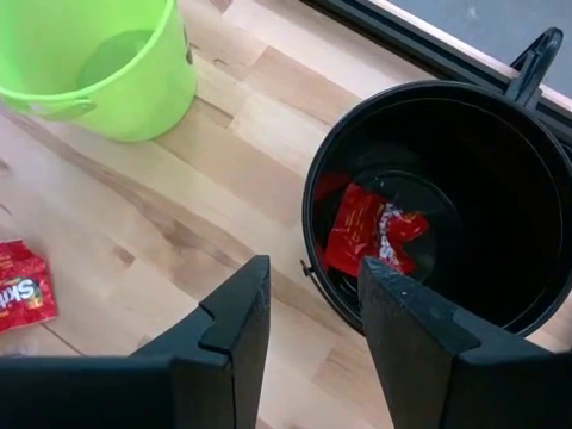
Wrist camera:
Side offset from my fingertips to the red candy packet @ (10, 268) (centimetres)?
23.9 centimetres to the left, approximately.

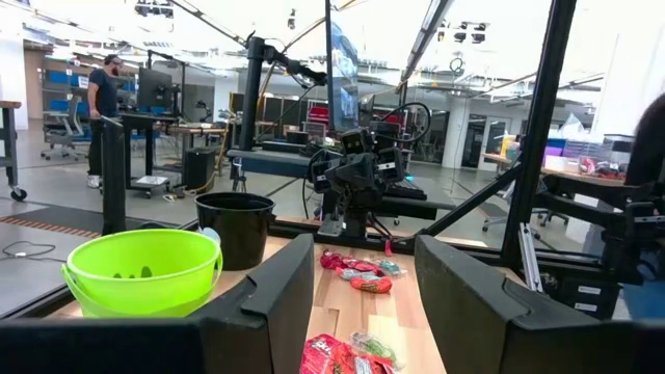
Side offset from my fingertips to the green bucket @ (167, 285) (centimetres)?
16.9 centimetres to the left, approximately.

